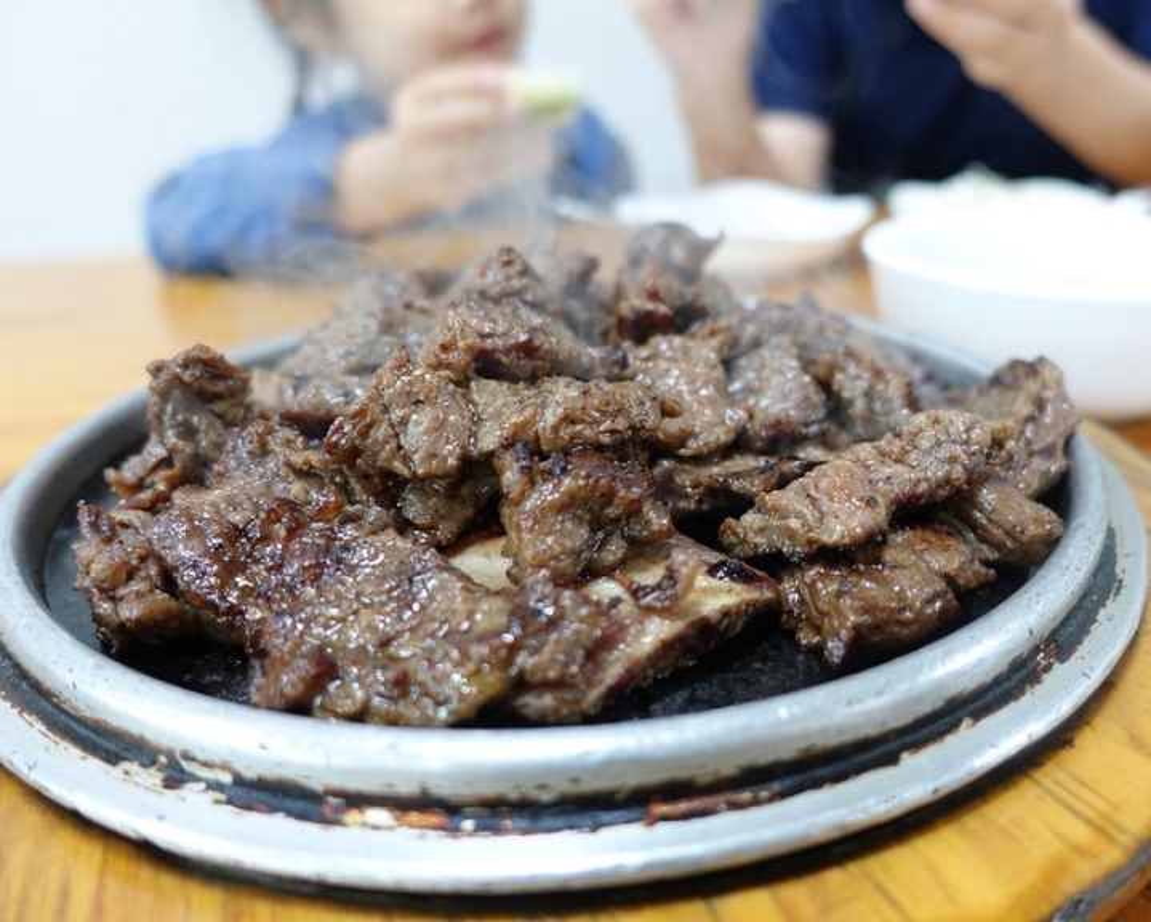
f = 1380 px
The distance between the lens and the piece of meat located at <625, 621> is 12.5 inches.
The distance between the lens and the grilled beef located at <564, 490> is 12.8 inches.
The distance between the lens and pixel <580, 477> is 12.9 inches.
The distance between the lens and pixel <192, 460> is 14.0 inches.
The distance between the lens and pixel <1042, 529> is 13.3 inches.
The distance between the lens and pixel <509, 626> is 12.3 inches.
